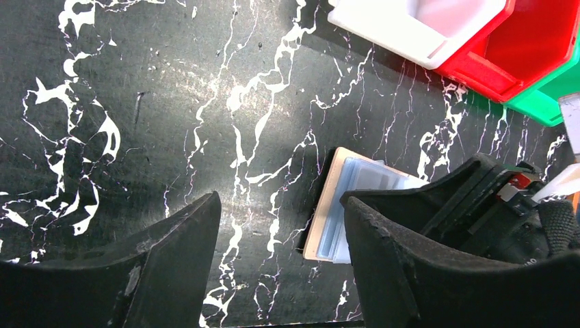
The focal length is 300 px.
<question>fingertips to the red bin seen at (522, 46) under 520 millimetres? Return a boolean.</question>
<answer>true</answer>
